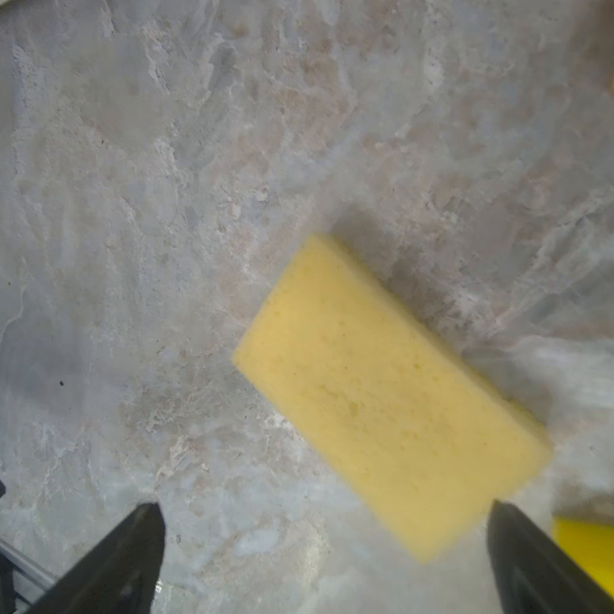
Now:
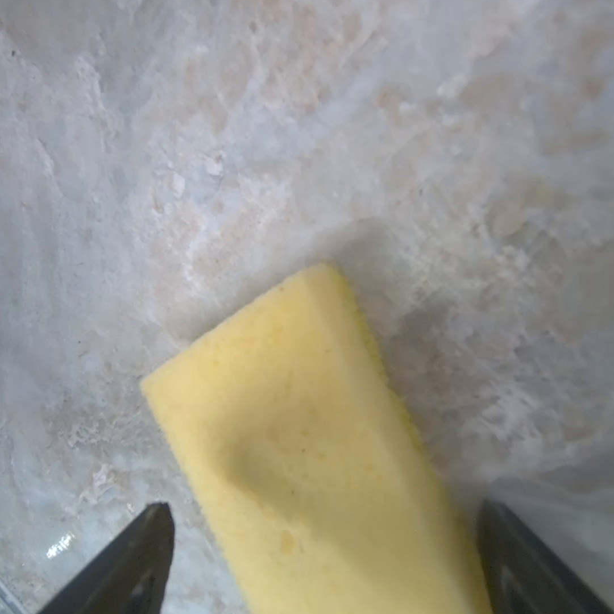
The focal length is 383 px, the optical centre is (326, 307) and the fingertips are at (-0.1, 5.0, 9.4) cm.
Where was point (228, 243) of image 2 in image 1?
[275, 243]
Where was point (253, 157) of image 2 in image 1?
[288, 186]
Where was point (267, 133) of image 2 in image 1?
[296, 170]
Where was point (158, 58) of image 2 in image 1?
[218, 134]
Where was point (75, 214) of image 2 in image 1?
[153, 245]
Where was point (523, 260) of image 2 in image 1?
[454, 217]
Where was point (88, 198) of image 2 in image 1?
[165, 232]
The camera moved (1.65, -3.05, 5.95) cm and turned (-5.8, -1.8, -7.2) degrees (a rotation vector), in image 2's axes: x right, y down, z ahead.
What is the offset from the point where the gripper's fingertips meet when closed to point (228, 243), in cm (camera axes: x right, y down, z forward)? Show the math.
In image 1: (275, 243)
Lens distortion: small
Without the rotation = (275, 243) rotated by (5.8, 1.8, 7.2) degrees = (297, 197)
Parallax in x = 297 − 228 = 69 px
Pixels from centre = 297 − 326 = -29 px
Depth = (focal length × move right − pixels from centre × move ahead) / parallax = (383 × 1.65 − (-29) × 5.95) / 69 = (631.95 − (-172.55)) / 69 = 804.5 / 69 = 11.7 cm
Right of the camera ≈ -3.0 cm
Down from the camera ≈ -1.8 cm
From the fingertips = (right, down, depth) − fingertips = (-3.0, -1.8, 11.7) − (-0.1, 5.0, 9.4) = (-2.9, -6.8, 2.3) cm
Would closing now pinch that exact spot? no
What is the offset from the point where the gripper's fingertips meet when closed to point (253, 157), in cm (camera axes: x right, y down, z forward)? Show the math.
In image 1: (288, 186)
Lens distortion: small
Without the rotation = (288, 186) rotated by (5.8, 1.8, 7.2) degrees = (317, 139)
Parallax in x = 317 − 253 = 64 px
Pixels from centre = 317 − 326 = -9 px
Depth = (focal length × move right − pixels from centre × move ahead) / parallax = (383 × 1.65 − (-9) × 5.95) / 64 = (631.95 − (-53.55)) / 64 = 685.5 / 64 = 10.7 cm
Right of the camera ≈ -2.0 cm
Down from the camera ≈ -3.9 cm
From the fingertips = (right, down, depth) − fingertips = (-2.0, -3.9, 10.7) − (-0.1, 5.0, 9.4) = (-1.9, -8.9, 1.3) cm
Would closing now pinch that exact spot? no
